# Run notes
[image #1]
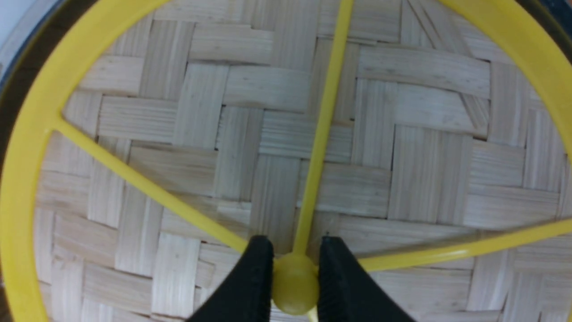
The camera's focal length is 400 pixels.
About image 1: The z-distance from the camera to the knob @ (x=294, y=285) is 10.4 cm.
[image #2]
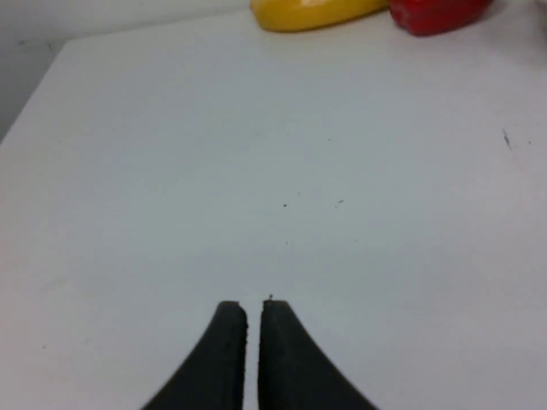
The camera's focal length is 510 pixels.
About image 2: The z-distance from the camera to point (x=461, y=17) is 42.5 cm.
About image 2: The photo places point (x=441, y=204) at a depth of 30.4 cm.
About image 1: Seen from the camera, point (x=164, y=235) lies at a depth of 12.5 cm.
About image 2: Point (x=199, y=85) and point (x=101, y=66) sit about 12.7 cm from each other.
